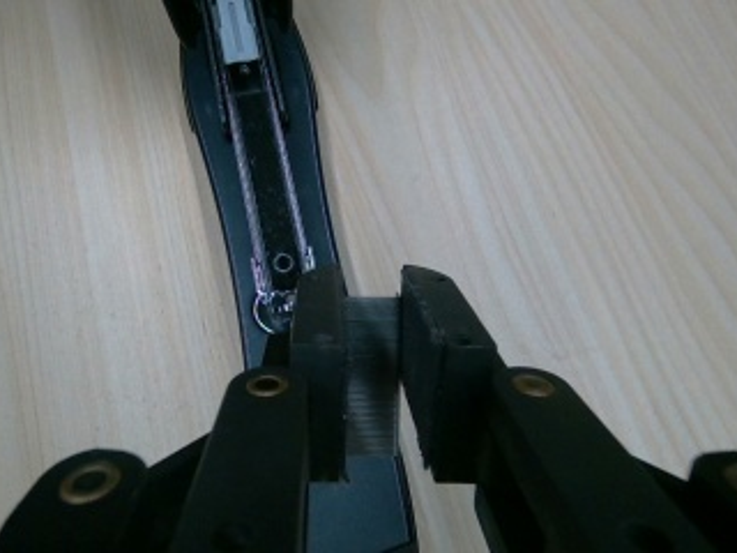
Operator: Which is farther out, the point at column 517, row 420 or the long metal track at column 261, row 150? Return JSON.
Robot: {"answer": "long metal track at column 261, row 150"}
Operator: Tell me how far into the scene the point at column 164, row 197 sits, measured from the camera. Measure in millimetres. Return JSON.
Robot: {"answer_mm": 196}
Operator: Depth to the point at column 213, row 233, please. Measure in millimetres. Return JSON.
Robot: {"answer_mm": 194}
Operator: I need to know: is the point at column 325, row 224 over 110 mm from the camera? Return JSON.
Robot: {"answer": true}
